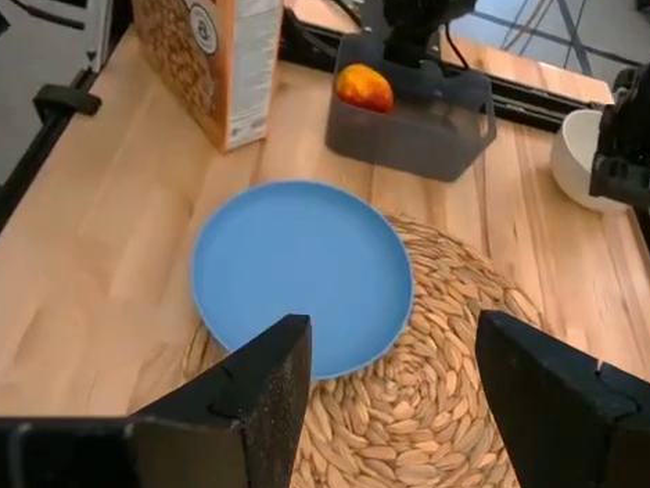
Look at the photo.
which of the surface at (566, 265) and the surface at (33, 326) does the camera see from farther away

The surface at (566, 265).

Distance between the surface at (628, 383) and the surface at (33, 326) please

41.6 centimetres.

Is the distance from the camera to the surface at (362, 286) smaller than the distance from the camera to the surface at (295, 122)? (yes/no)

Yes.

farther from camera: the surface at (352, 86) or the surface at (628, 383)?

The surface at (352, 86).

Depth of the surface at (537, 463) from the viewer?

7.8 centimetres.

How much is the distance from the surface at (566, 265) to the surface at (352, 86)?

33.4 centimetres.

